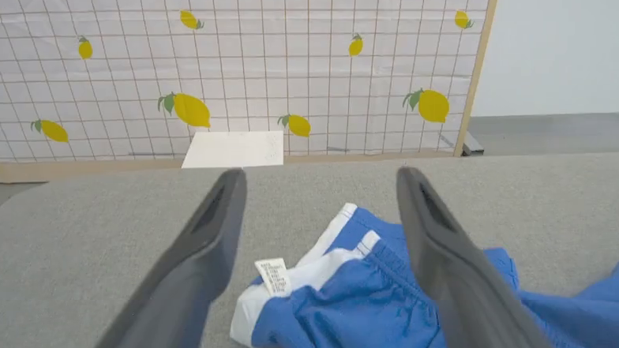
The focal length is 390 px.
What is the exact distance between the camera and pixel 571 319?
0.235 metres

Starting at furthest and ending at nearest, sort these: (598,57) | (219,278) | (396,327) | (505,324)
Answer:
(598,57) > (396,327) > (219,278) > (505,324)

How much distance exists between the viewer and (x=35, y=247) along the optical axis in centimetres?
34.1

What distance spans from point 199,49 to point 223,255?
0.819m

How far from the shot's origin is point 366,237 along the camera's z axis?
11.28 inches

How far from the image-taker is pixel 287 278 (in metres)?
0.264

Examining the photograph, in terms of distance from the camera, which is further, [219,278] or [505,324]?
[219,278]

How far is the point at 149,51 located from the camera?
81.2 cm

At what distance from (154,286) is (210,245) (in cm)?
1.4

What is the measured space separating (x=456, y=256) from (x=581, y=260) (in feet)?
1.039

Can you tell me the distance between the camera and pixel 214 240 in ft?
0.276

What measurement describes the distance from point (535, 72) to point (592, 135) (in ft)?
1.050

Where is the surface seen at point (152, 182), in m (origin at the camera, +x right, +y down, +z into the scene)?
(-0.173, 0.009, 0.422)

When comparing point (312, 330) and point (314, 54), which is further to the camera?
point (314, 54)

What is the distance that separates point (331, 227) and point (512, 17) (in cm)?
95.6

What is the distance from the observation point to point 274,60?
33.41 inches

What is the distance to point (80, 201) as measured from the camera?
15.53 inches

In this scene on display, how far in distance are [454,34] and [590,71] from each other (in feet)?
1.843

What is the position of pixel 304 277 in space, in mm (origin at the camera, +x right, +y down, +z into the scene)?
(-4, 71, 269)

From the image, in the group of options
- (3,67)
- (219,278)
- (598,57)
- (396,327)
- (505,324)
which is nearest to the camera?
(505,324)

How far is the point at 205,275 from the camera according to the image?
0.082 meters

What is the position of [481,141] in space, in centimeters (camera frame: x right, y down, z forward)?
(52.5, -10.2, 117.8)

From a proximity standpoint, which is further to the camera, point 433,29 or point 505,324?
point 433,29
